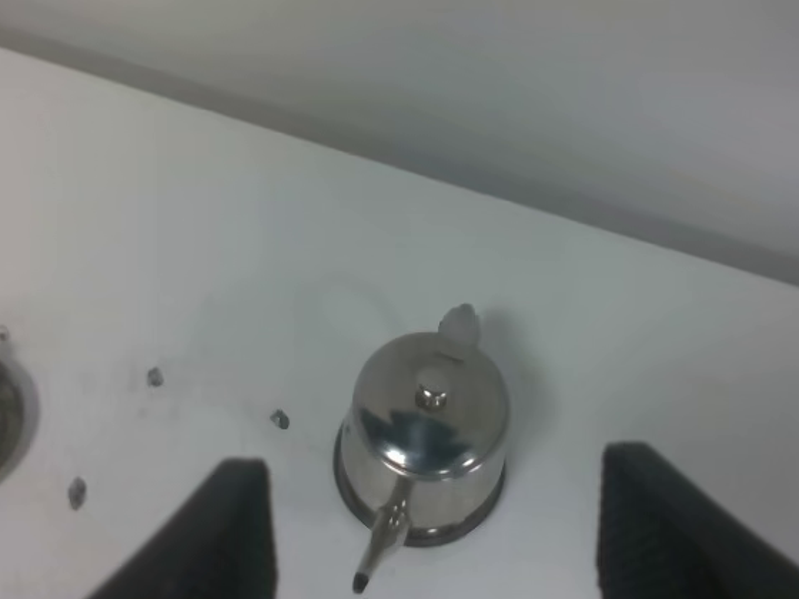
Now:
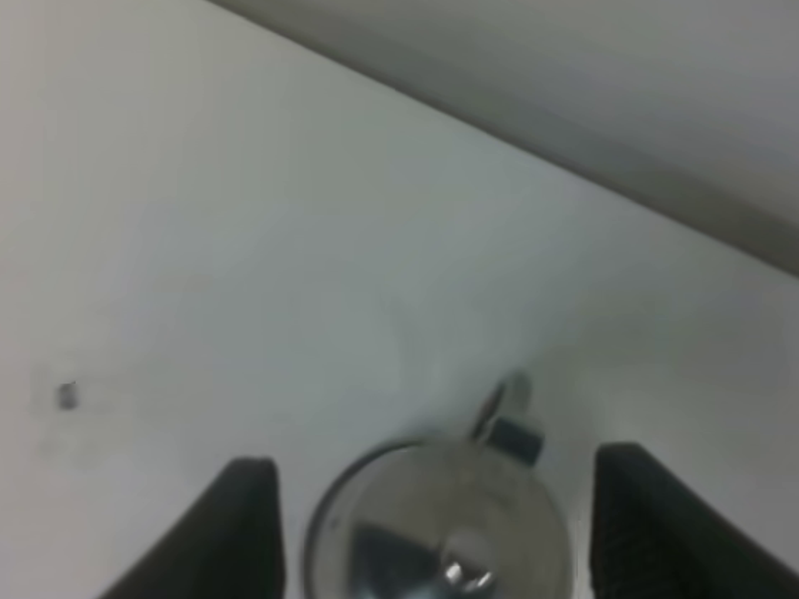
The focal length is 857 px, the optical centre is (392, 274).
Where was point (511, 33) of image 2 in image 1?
[444, 111]
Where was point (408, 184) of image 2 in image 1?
[383, 218]
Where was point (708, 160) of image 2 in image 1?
[603, 184]
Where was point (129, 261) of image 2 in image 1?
[189, 287]
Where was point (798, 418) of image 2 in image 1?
[690, 345]
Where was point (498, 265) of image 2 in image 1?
[455, 264]
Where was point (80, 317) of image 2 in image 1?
[158, 326]
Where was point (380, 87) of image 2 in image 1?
[356, 158]
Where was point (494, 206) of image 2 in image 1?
[447, 226]
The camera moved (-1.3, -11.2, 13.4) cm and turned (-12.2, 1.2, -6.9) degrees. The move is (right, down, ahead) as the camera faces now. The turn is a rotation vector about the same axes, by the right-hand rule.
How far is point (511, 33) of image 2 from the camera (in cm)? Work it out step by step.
Match in image 1: (444, 111)
Lens distortion: small
Corrected for the turn = (444, 111) rotated by (12.2, -1.2, 6.9) degrees = (461, -81)
Parallax in y = -81 - 33 = -114 px
Pixels from centre = -81 - 274 = -355 px
Depth = (focal length · move down - pixels from centre · move ahead) / parallax = (857 · (-11.2) - (-355) · 13.4) / (-114) = (-9598.4 - (-4757)) / (-114) = -4841.4 / (-114) = 42.5 cm
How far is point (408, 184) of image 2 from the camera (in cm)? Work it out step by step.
Match in image 1: (383, 218)
Lens distortion: small
Corrected for the turn = (383, 218) rotated by (12.2, -1.2, 6.9) degrees = (383, 28)
Parallax in y = 28 - 184 = -156 px
Pixels from centre = 28 - 274 = -246 px
Depth = (focal length · move down - pixels from centre · move ahead) / parallax = (857 · (-11.2) - (-246) · 13.4) / (-156) = (-9598.4 - (-3296.4)) / (-156) = -6302 / (-156) = 40.4 cm
